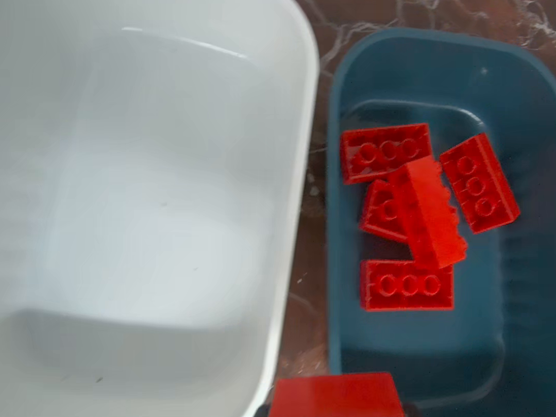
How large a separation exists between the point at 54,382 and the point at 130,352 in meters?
0.039

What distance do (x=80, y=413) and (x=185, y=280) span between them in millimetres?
83

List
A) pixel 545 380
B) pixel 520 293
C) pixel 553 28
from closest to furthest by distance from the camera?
pixel 545 380
pixel 520 293
pixel 553 28

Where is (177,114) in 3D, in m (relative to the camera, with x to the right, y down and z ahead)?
(-0.065, -0.058, 0.254)

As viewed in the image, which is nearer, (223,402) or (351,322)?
(223,402)

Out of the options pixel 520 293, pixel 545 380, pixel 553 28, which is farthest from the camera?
pixel 553 28

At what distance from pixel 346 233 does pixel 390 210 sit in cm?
3.7

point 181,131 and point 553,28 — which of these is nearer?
point 181,131

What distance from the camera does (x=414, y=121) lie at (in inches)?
10.30

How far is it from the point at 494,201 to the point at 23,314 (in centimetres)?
30.9

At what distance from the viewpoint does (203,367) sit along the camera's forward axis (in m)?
0.232

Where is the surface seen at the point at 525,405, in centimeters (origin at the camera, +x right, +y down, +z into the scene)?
(16.8, 12.6, 20.4)

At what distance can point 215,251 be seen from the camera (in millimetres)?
244

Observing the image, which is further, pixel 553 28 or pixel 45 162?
pixel 553 28

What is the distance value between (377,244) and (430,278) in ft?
0.145

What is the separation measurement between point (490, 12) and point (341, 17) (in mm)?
135

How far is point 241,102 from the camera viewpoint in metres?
0.257

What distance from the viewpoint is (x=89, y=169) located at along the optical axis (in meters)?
0.248

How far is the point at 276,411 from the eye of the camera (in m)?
0.075

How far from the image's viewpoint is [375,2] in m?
0.278

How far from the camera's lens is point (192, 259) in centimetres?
24.2

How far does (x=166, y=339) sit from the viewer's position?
0.235 metres

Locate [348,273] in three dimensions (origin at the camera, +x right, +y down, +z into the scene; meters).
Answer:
(0.052, 0.045, 0.246)
